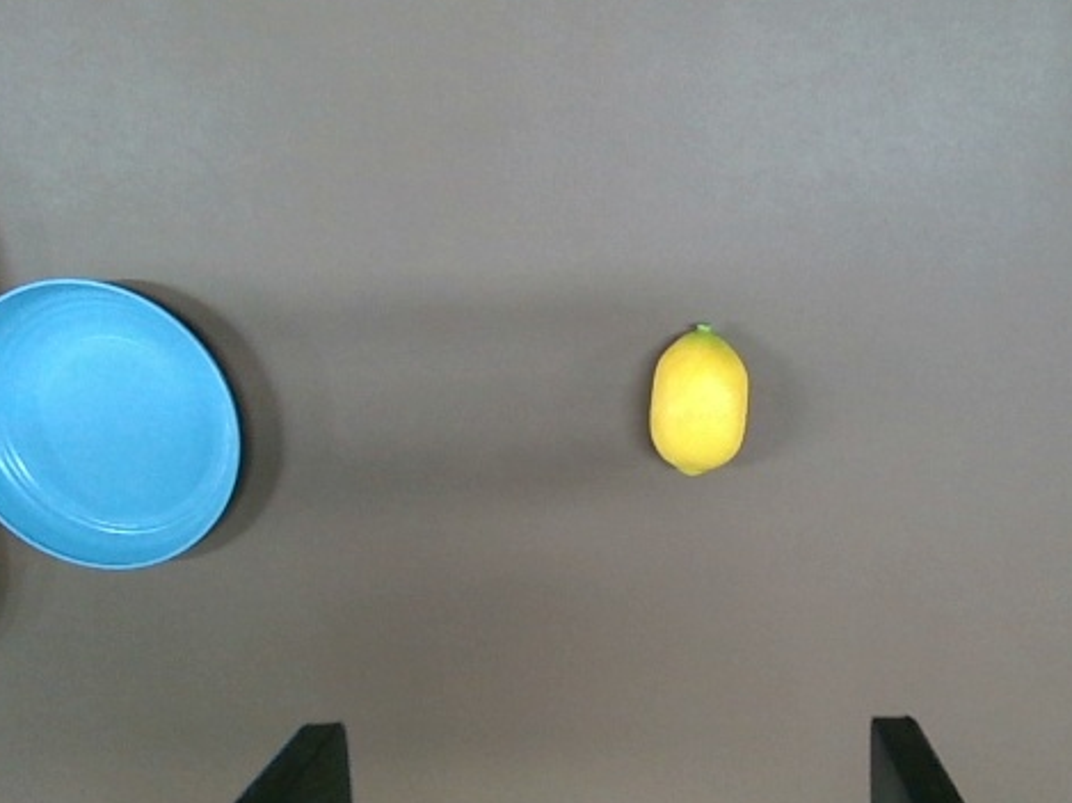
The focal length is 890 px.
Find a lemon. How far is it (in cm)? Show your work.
Position in the image: (698, 403)
Endpoints: (693, 475), (705, 324)
Size in the image = sqrt((705 - 693)**2 + (475 - 324)**2) = 151 px
Real size ~ 9.4 cm
Distance = focal length * real size / size in the image = 890 * 9.4 / 151 = 55.4 cm
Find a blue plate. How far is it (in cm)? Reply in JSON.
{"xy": [92, 424], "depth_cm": 59.9}
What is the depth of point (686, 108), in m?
0.543
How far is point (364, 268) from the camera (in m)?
0.576
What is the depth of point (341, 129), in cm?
55.6
